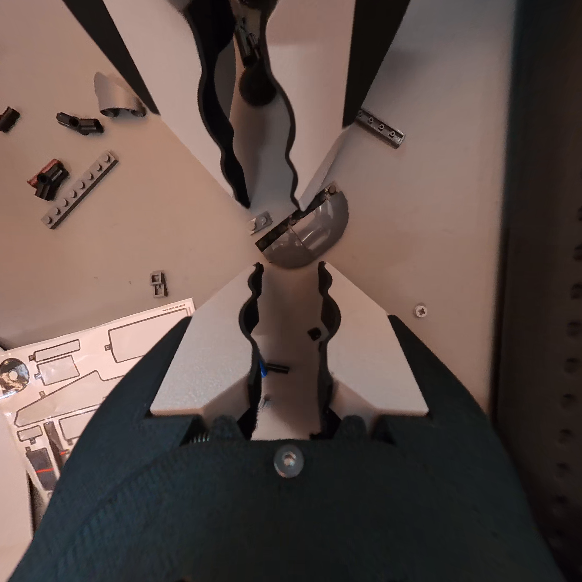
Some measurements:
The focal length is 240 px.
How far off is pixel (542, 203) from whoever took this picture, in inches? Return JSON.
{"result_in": 5.6}

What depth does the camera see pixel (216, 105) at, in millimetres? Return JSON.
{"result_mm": 104}

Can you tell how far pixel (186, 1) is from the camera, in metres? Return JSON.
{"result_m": 0.069}

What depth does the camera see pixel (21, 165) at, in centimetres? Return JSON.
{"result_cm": 16.1}

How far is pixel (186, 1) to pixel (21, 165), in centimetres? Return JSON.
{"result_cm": 17.4}

